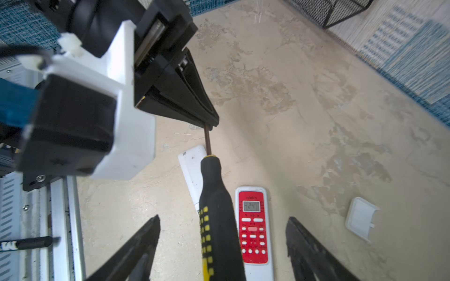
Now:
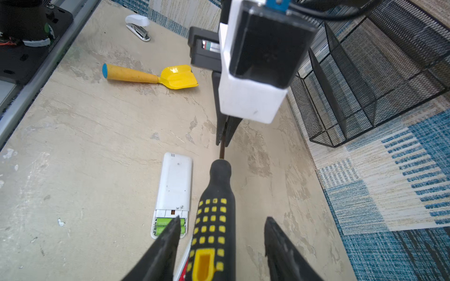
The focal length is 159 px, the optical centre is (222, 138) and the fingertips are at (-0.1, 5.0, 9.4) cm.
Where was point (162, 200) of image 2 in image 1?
[195, 195]
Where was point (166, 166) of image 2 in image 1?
[184, 165]
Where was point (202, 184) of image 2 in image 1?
[225, 160]
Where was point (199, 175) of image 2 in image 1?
[218, 152]
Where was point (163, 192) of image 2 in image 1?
[193, 188]
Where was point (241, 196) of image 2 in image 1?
[269, 146]
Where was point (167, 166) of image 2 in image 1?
[185, 165]
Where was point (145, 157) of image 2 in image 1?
[166, 169]
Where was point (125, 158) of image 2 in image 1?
[153, 179]
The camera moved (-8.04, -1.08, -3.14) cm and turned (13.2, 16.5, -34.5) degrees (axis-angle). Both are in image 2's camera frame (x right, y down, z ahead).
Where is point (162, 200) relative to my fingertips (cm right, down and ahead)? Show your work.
In image 1: (195, 195)
Lens distortion: small
Corrected for the turn = (195, 195) rotated by (-13.2, -16.5, 34.5) degrees = (92, 201)
Parallax in x = 92 - 162 = -70 px
Pixels from centre = 92 - 222 = -130 px
Depth = (focal length * move right - pixels from centre * move ahead) / parallax = (159 * (-8.04) - (-130) * (-3.14)) / (-70) = (-1278.36 - 408.2) / (-70) = -1686.56 / (-70) = 24.1 cm
Right of the camera ~ -9.1 cm
Down from the camera ~ 8.8 cm
From the fingertips = (right, down, depth) - fingertips = (-9.1, 8.8, 24.1) - (-0.1, 5.0, 9.4) = (-9.0, 3.8, 14.7) cm
Would the fingertips close on that exact spot? no
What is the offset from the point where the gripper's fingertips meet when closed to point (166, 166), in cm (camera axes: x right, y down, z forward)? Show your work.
In image 1: (184, 165)
Lens distortion: small
Corrected for the turn = (184, 165) rotated by (-13.2, -16.5, 34.5) degrees = (107, 162)
Parallax in x = 107 - 166 = -59 px
Pixels from centre = 107 - 222 = -115 px
Depth = (focal length * move right - pixels from centre * move ahead) / parallax = (159 * (-8.04) - (-115) * (-3.14)) / (-59) = (-1278.36 - 361.1) / (-59) = -1639.46 / (-59) = 27.8 cm
Right of the camera ~ -9.7 cm
Down from the camera ~ 4.5 cm
From the fingertips = (right, down, depth) - fingertips = (-9.7, 4.5, 27.8) - (-0.1, 5.0, 9.4) = (-9.6, -0.5, 18.4) cm
Would the fingertips close on that exact spot? no
